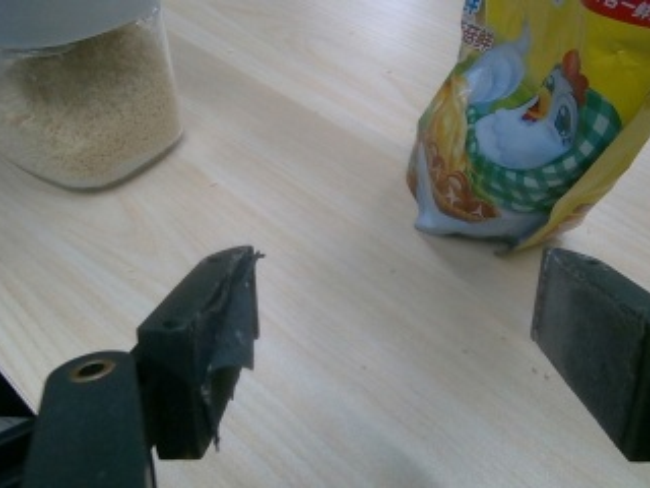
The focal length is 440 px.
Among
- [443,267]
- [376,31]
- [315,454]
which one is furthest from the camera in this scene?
[376,31]

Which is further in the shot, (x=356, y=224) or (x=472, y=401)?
(x=356, y=224)

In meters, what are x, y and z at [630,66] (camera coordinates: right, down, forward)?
(0.079, -0.046, 0.108)

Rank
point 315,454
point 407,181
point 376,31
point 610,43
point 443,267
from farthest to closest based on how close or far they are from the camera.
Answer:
1. point 376,31
2. point 407,181
3. point 443,267
4. point 315,454
5. point 610,43

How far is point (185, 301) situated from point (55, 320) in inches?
4.71

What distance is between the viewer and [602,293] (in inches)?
2.96

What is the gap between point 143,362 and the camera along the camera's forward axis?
0.223 feet

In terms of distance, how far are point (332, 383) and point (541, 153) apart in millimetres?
106

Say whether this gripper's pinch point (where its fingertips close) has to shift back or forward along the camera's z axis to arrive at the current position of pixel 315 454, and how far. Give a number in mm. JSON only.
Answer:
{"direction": "forward", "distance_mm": 29}

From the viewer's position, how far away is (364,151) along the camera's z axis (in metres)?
0.243

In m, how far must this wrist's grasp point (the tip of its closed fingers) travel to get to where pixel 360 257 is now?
0.083

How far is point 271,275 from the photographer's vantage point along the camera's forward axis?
0.607ft

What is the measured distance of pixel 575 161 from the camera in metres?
0.131

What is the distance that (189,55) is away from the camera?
0.977 ft

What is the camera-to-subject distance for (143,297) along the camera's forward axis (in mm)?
175

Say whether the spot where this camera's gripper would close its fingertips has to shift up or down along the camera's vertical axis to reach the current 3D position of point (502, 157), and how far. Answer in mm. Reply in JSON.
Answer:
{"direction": "up", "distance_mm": 37}

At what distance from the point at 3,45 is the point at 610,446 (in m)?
0.246

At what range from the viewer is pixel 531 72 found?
0.479 feet

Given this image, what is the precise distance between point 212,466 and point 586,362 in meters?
0.111

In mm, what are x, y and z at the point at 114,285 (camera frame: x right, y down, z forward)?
(-82, 16, 178)

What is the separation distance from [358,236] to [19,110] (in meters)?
0.143

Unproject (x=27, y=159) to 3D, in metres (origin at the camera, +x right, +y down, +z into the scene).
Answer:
(-0.129, -0.037, 0.200)

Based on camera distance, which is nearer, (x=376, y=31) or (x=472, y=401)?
(x=472, y=401)

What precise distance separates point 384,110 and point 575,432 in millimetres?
200

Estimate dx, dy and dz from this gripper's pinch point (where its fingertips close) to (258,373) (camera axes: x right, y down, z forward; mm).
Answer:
(-39, 39, 46)

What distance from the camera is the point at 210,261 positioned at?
92 mm

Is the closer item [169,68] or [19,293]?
[19,293]
